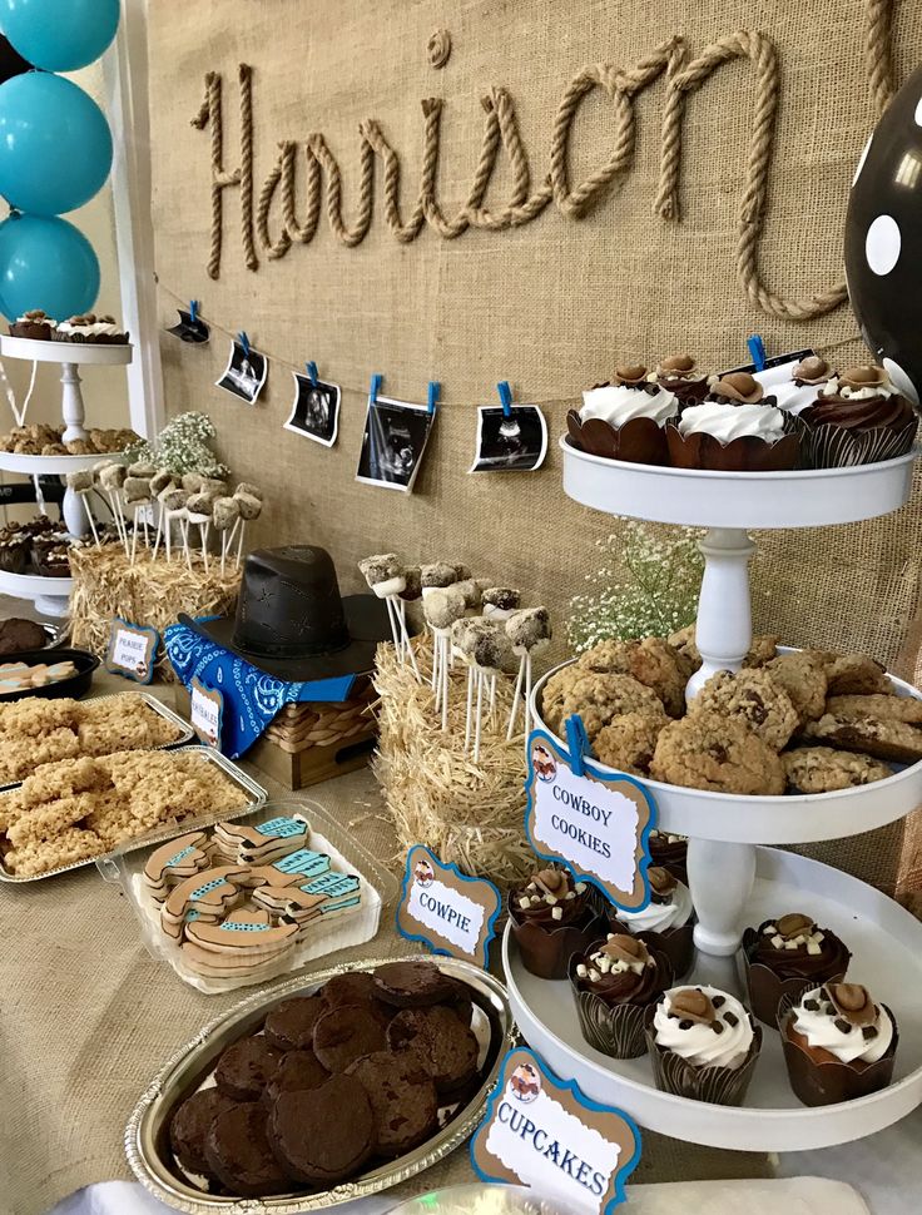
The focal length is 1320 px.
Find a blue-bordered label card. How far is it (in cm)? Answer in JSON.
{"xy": [589, 822], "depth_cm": 92.5}
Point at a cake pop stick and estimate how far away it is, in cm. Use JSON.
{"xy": [441, 633], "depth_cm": 130.5}
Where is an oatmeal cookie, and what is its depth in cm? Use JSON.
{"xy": [717, 757], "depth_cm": 89.9}
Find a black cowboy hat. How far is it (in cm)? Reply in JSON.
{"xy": [300, 618], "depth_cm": 155.4}
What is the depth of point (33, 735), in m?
1.547
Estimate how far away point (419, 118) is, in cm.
159.5
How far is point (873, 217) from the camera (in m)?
0.851
